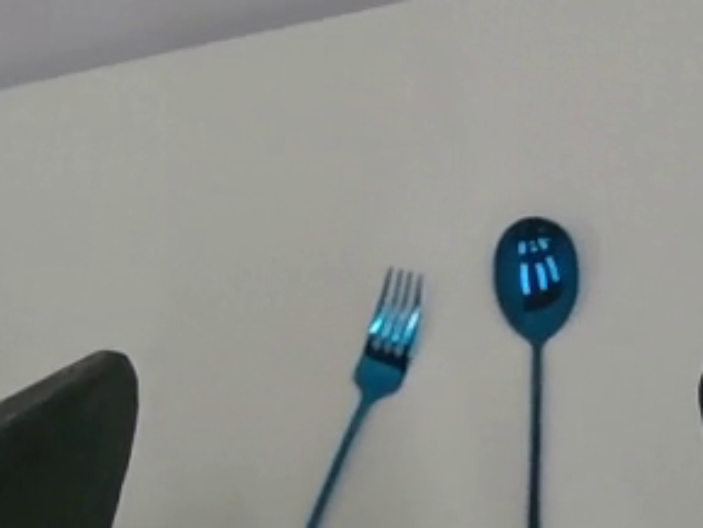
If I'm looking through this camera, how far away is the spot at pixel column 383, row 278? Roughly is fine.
46 centimeters
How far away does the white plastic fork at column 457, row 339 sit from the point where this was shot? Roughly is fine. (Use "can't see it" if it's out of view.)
can't see it
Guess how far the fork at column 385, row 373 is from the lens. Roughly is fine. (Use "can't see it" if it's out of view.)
43 centimeters
